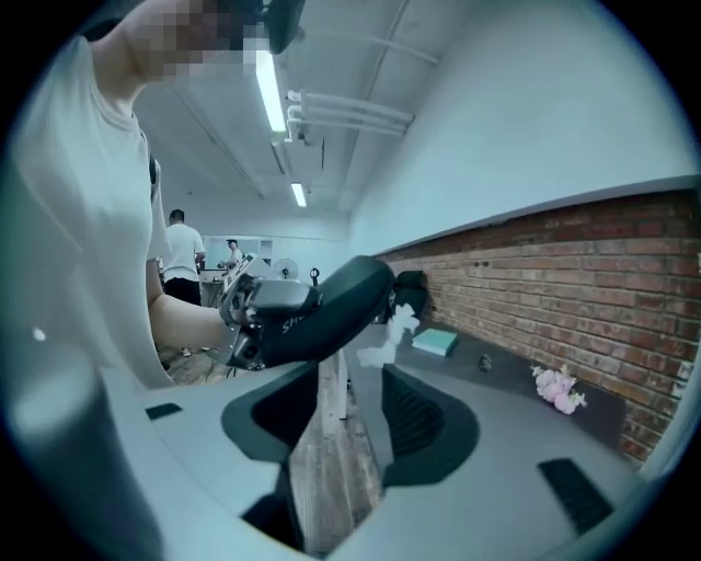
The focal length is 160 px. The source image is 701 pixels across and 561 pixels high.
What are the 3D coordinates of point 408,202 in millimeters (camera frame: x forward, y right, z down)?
(1507, 552, -787)

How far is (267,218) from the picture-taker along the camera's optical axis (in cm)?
429.2

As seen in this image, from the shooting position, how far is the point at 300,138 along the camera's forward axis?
171.6 cm

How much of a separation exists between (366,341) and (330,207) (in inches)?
184.96

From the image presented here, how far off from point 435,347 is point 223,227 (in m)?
5.531

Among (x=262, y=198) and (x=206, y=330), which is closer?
(x=206, y=330)

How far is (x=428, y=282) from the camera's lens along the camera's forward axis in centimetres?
137.2

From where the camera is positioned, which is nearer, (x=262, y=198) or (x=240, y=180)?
(x=240, y=180)

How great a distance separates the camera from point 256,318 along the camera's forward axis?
0.161m

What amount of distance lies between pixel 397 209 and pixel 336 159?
189.6cm

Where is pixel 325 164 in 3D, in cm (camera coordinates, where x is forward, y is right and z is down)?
(281.0, -52.8, -227.0)

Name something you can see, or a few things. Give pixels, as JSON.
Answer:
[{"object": "white tag", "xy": [389, 335]}]

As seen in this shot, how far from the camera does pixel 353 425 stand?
0.959 meters

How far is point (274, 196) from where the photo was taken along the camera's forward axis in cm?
424.9

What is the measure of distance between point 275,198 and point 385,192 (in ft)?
12.103

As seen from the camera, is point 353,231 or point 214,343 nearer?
point 214,343

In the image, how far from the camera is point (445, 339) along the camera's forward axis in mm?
749

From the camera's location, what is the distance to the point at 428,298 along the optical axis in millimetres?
1357
